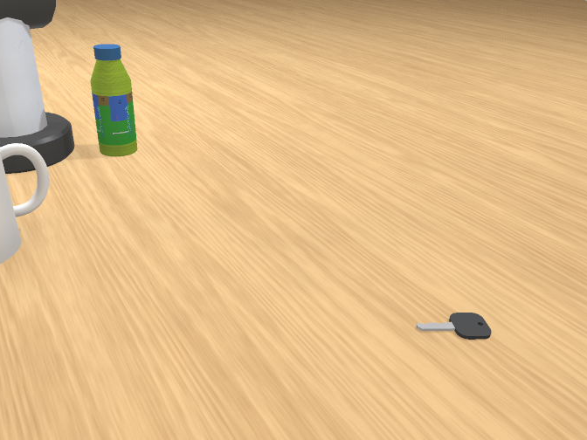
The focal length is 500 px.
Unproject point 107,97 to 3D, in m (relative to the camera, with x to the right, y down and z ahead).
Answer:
(-0.219, -0.144, 0.584)

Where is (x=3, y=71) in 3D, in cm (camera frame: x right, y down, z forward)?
(-31.3, -16.1, 53.2)

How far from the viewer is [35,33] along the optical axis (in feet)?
4.20

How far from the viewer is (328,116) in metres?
0.81

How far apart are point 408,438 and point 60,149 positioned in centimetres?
49.9

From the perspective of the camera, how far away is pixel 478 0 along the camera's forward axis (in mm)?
2584

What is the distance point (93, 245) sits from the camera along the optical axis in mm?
446

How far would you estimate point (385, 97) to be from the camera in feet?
3.04

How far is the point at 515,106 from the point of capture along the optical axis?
36.13 inches

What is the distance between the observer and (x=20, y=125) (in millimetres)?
566

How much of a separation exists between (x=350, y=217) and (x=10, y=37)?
40.7 centimetres

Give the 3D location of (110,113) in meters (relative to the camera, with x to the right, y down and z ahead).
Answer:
(-0.219, -0.128, 0.594)

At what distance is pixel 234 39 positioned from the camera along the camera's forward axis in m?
1.34

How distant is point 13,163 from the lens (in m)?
0.56
